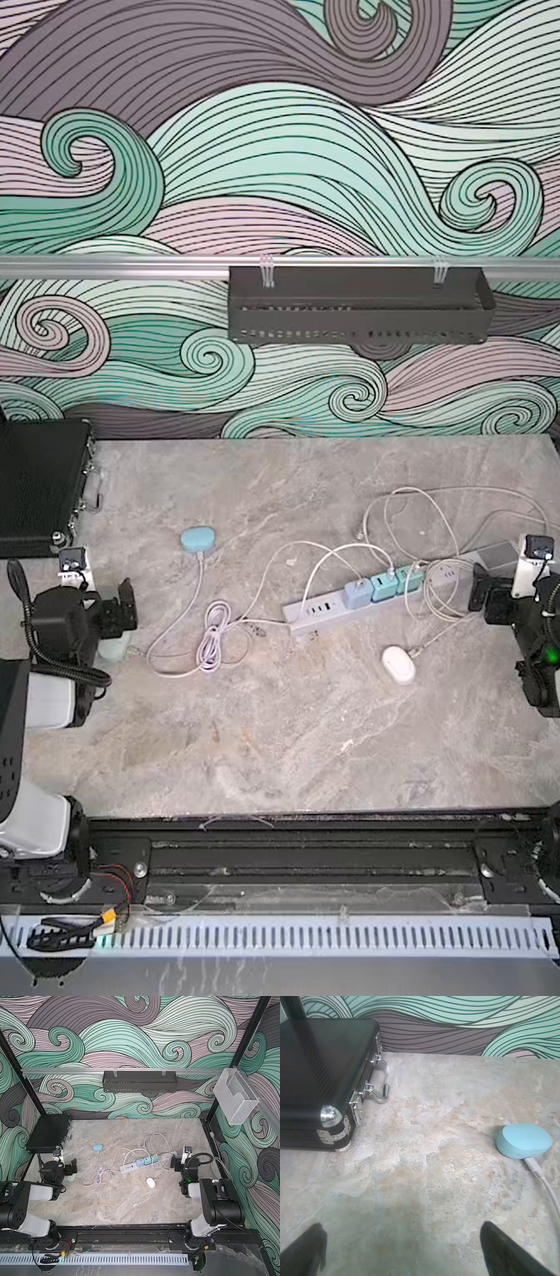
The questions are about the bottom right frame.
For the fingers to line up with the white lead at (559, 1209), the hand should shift 161 mm to the right.
